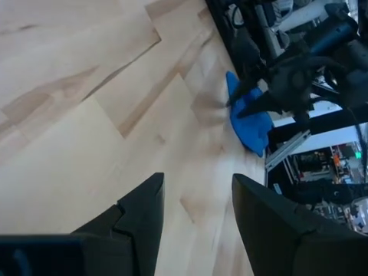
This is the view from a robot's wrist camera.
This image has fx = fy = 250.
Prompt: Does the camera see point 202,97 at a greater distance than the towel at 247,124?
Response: no

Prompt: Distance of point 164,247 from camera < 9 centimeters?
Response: no

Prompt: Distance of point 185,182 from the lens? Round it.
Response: It's about 27 centimeters away.

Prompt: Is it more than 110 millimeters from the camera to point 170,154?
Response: yes

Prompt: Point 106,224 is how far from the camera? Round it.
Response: 6 centimeters.

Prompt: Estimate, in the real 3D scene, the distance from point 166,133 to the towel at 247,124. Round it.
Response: It's about 25 centimeters.

